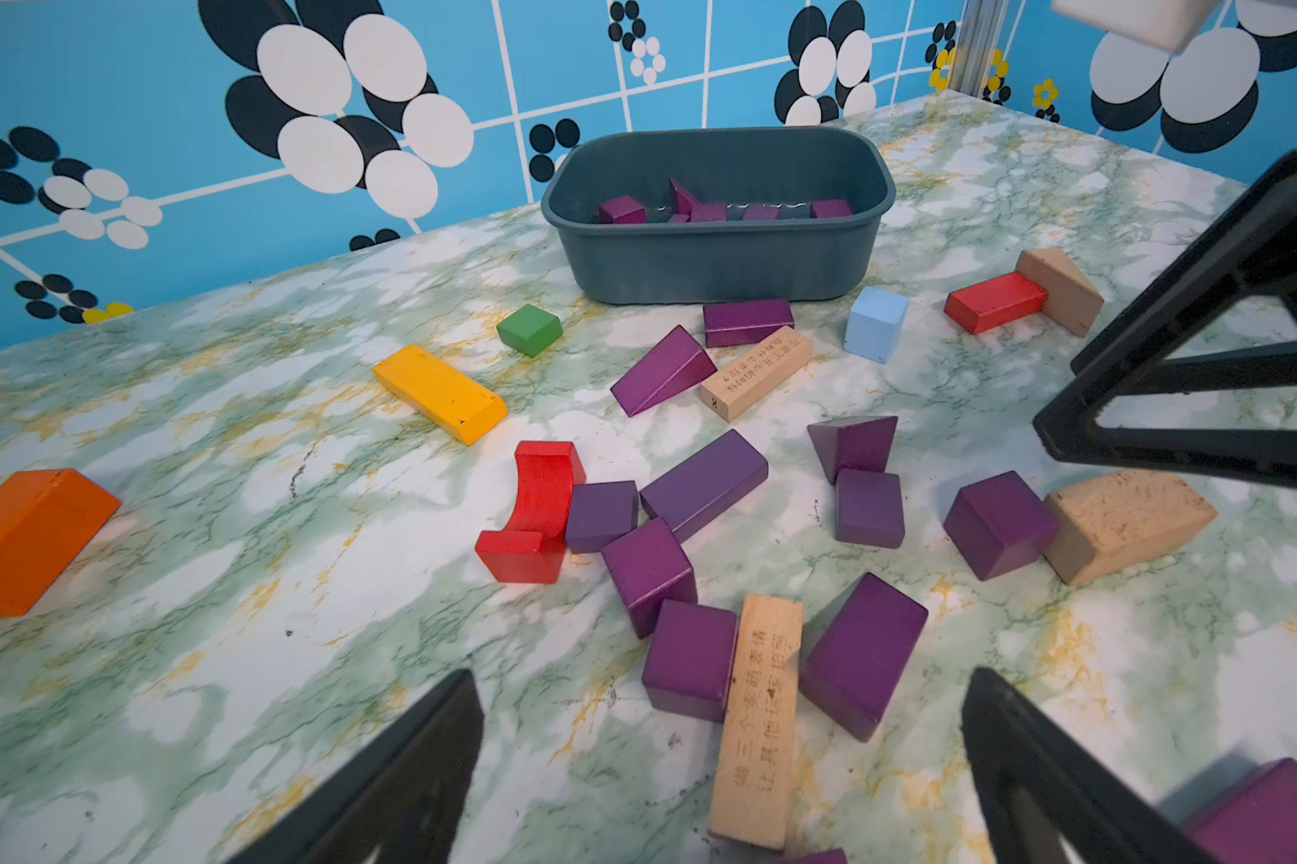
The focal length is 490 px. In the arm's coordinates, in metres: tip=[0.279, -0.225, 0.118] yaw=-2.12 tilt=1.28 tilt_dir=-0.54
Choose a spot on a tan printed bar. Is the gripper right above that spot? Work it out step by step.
Tan printed bar: pixel (755, 720)
Spot straight below the gripper: (722, 805)
Error right in the image ≈ 0.012 m
Error up in the image ≈ 0.023 m
Image right, in the arm's axes = (cos(yaw), sin(yaw)) = (cos(-2.12), sin(-2.12)) = (-0.522, -0.853)
Image up, in the arm's axes = (-sin(yaw), cos(yaw)) = (0.853, -0.522)
Move = error right × image right + error up × image up = 0.012 × (-0.522, -0.853) + 0.023 × (0.853, -0.522) = (0.013, -0.022) m
Target = tip + move = (0.279, -0.225) + (0.013, -0.022) = (0.292, -0.247) m
Distance to move = √(0.013² + (-0.022)²) = 0.026 m
Lined up (within 0.02 m)? 0.026 ≥ 0.02, so no
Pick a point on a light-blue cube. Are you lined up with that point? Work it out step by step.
Light-blue cube: pixel (876, 324)
Spot straight below the gripper: (722, 805)
Error right in the image ≈ 0.098 m
Error up in the image ≈ 0.221 m
Image right, in the arm's axes = (cos(yaw), sin(yaw)) = (cos(-2.12), sin(-2.12)) = (-0.522, -0.853)
Image up, in the arm's axes = (-sin(yaw), cos(yaw)) = (0.853, -0.522)
Move = error right × image right + error up × image up = 0.098 × (-0.522, -0.853) + 0.221 × (0.853, -0.522) = (0.137, -0.199) m
Target = tip + move = (0.279, -0.225) + (0.137, -0.199) = (0.416, -0.424) m
Distance to move = √(0.137² + (-0.199)²) = 0.242 m
Lined up (within 0.02 m)? 0.242 ≥ 0.02, so no
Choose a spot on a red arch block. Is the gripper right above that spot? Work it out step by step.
Red arch block: pixel (538, 503)
Spot straight below the gripper: (722, 805)
Error right in the image ≈ -0.089 m
Error up in the image ≈ 0.114 m
Image right, in the arm's axes = (cos(yaw), sin(yaw)) = (cos(-2.12), sin(-2.12)) = (-0.522, -0.853)
Image up, in the arm's axes = (-sin(yaw), cos(yaw)) = (0.853, -0.522)
Move = error right × image right + error up × image up = -0.089 × (-0.522, -0.853) + 0.114 × (0.853, -0.522) = (0.144, 0.016) m
Target = tip + move = (0.279, -0.225) + (0.144, 0.016) = (0.423, -0.209) m
Distance to move = √(0.144² + 0.016²) = 0.145 m
Lined up (within 0.02 m)? 0.145 ≥ 0.02, so no
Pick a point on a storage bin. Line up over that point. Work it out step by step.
Storage bin: pixel (715, 261)
Spot straight below the gripper: (722, 805)
Error right in the image ≈ 0.001 m
Error up in the image ≈ 0.268 m
Image right, in the arm's axes = (cos(yaw), sin(yaw)) = (cos(-2.12), sin(-2.12)) = (-0.522, -0.853)
Image up, in the arm's axes = (-sin(yaw), cos(yaw)) = (0.853, -0.522)
Move = error right × image right + error up × image up = 0.001 × (-0.522, -0.853) + 0.268 × (0.853, -0.522) = (0.228, -0.141) m
Target = tip + move = (0.279, -0.225) + (0.228, -0.141) = (0.507, -0.366) m
Distance to move = √(0.228² + (-0.141)²) = 0.268 m
Lined up to begin with (within 0.02 m)? 0.268 ≥ 0.02, so no
